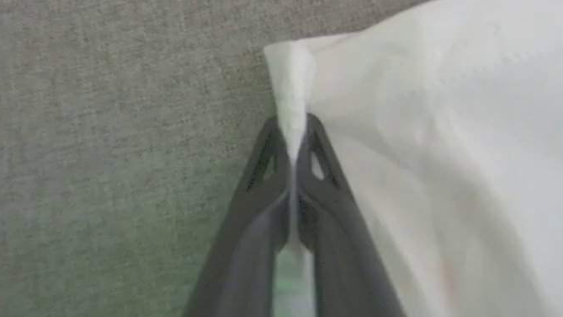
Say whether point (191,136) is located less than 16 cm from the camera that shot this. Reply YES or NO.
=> YES
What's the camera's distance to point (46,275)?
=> 9.4 cm
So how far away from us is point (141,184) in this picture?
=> 9.2 cm
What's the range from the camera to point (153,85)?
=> 9.4 cm
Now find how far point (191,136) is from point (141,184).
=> 1.5 cm
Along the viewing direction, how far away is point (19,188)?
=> 9.3 cm
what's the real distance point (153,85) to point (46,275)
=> 4.8 cm
